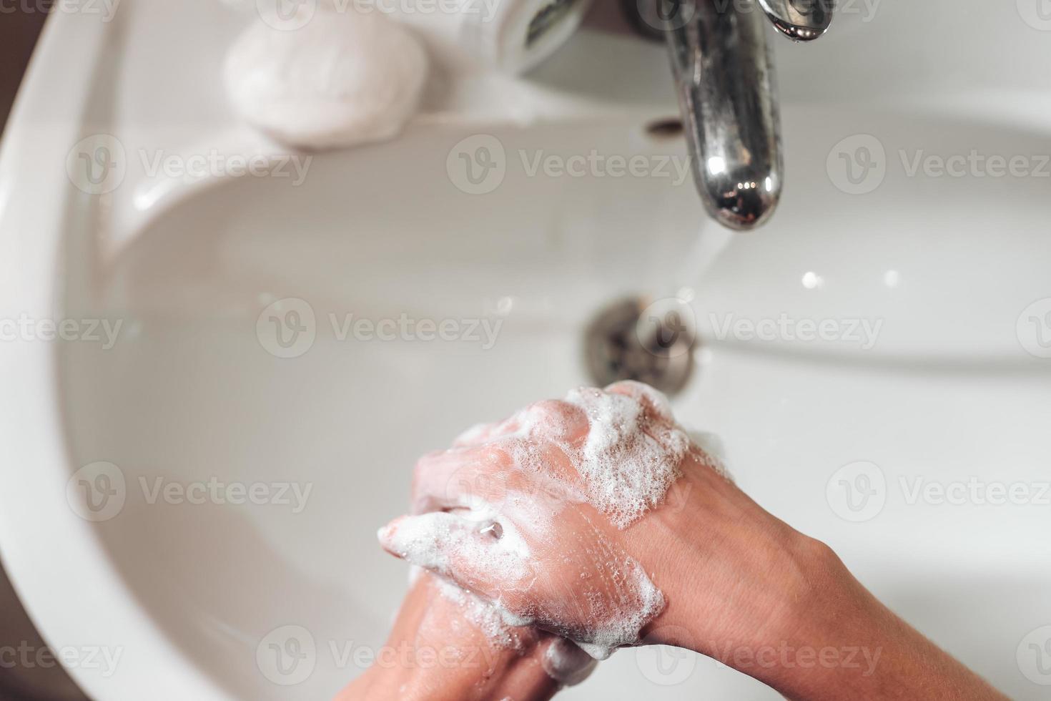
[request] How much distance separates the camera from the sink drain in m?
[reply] 0.527 metres
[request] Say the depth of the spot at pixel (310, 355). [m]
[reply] 0.492 metres
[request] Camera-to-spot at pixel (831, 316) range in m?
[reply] 0.492 metres
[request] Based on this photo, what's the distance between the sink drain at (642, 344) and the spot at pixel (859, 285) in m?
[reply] 0.117 metres
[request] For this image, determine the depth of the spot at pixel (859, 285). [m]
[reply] 0.488 metres
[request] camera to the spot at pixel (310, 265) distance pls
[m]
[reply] 0.497 metres
